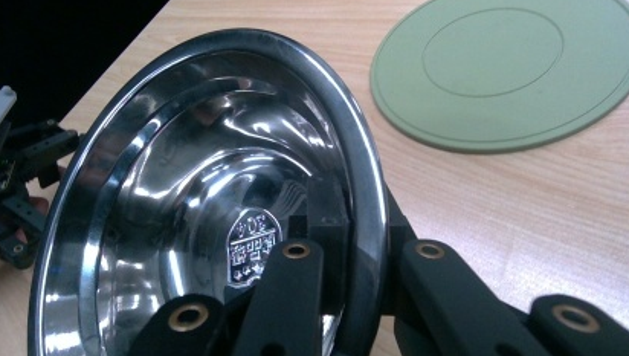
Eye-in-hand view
Estimate the true distance between the point at (x=496, y=74) and the bowl at (x=212, y=217). No need to be exact. Answer in a sentence.
The distance from the point at (x=496, y=74) to the bowl at (x=212, y=217) is 197 mm.
Is the point at (x=496, y=74) more in the foreground than the point at (x=551, y=277)?
nope
Camera distance of the point at (x=556, y=46)? No need to be exact. Answer in a sentence.
The z-distance from the camera to the point at (x=556, y=46) is 206 mm.
